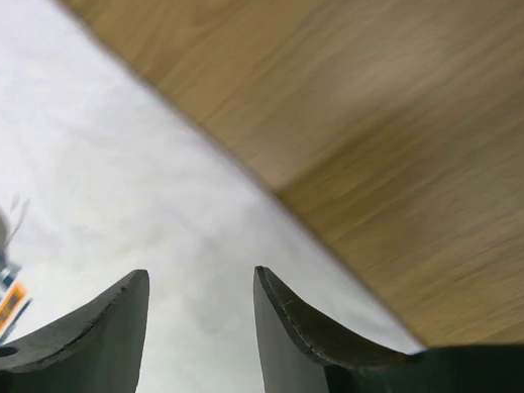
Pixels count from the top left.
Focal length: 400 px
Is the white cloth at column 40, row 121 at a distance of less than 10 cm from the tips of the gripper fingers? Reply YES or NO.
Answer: NO
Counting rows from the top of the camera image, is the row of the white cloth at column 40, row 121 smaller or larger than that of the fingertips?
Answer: smaller
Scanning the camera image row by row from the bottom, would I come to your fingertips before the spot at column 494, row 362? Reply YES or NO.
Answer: NO
